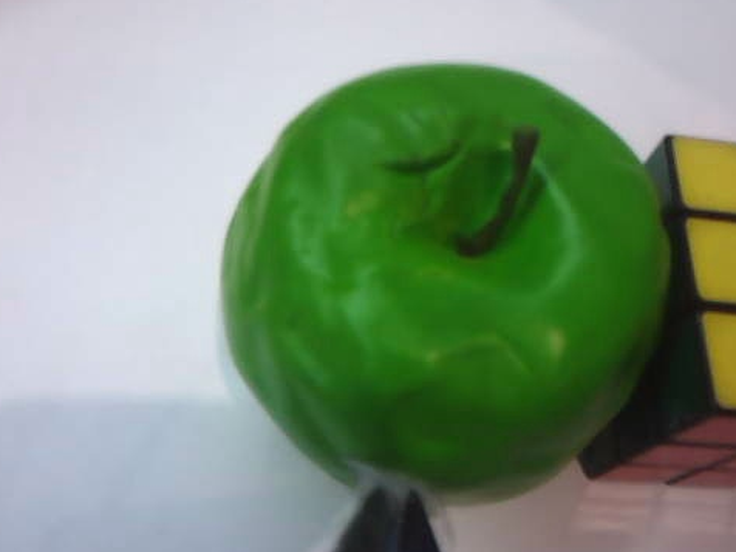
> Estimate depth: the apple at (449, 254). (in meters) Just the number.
0.108
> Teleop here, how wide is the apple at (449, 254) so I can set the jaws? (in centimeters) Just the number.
7.2
